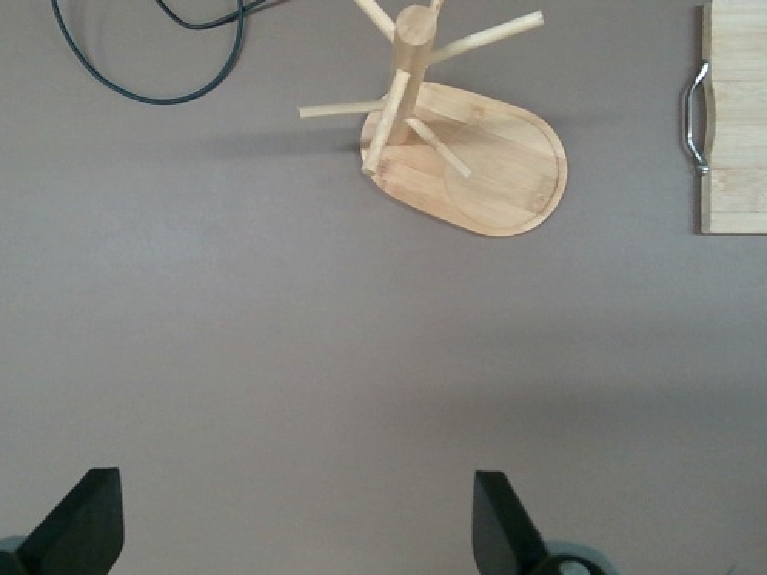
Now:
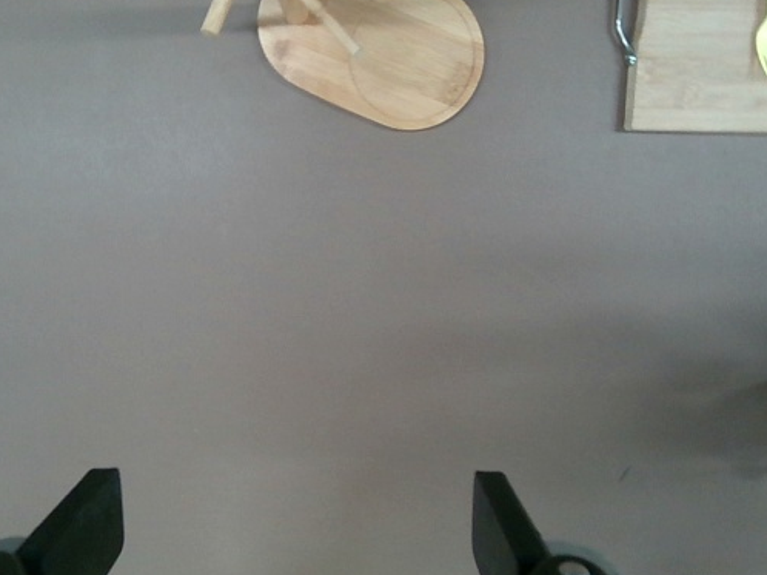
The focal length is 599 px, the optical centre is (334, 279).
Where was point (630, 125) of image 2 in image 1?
[708, 228]
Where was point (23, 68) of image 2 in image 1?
[150, 186]
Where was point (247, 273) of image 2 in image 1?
[348, 370]
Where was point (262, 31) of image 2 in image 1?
[365, 151]
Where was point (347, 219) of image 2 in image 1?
[442, 319]
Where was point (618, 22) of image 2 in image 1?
[689, 137]
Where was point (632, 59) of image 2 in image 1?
[704, 169]
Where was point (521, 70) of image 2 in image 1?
[600, 180]
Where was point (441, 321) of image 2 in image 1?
[534, 415]
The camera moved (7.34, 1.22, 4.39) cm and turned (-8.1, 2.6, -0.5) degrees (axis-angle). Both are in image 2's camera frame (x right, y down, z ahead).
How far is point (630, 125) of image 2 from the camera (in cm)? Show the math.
Match in image 1: (708, 228)
Lens distortion: small
Without the rotation = (708, 228) rotated by (8.1, -2.6, 0.5) degrees = (680, 147)
Shift in x = 680 − 630 = 50 px
Pixels from centre = 680 − 334 = 346 px
Depth = (focal length × move right − pixels from centre × move ahead) ÷ shift = (599 × 7.34 − 346 × 4.39) ÷ 50 = (4396.66 − 1518.94) ÷ 50 = 2877.72 ÷ 50 = 57.6 cm
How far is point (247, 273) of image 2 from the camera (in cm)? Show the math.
Match in image 1: (348, 370)
Lens distortion: small
Without the rotation = (348, 370) rotated by (8.1, -2.6, 0.5) degrees = (320, 285)
Shift in x = 320 − 247 = 73 px
Pixels from centre = 320 − 334 = -14 px
Depth = (focal length × move right − pixels from centre × move ahead) ÷ shift = (599 × 7.34 − (-14) × 4.39) ÷ 73 = (4396.66 − (-61.46)) ÷ 73 = 4458.12 ÷ 73 = 61.1 cm
